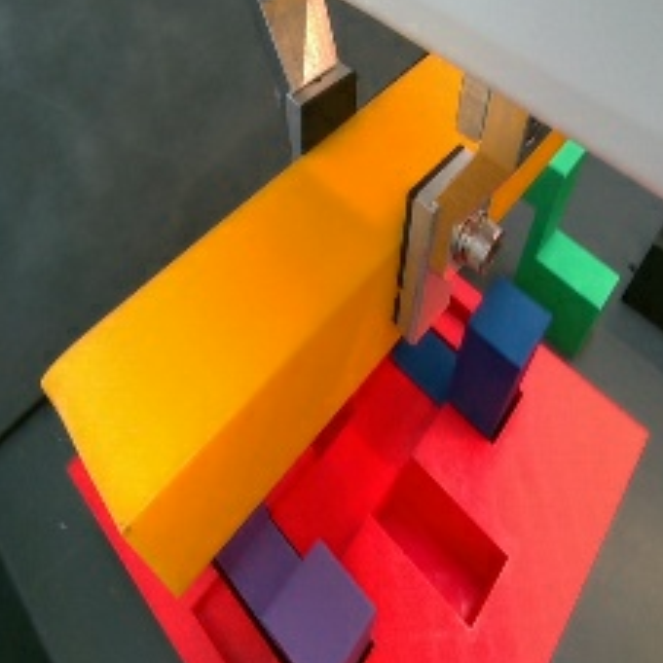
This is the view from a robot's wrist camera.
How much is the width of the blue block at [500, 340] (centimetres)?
3 cm
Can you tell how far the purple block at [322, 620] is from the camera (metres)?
0.16 m
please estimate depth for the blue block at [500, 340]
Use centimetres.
22 cm
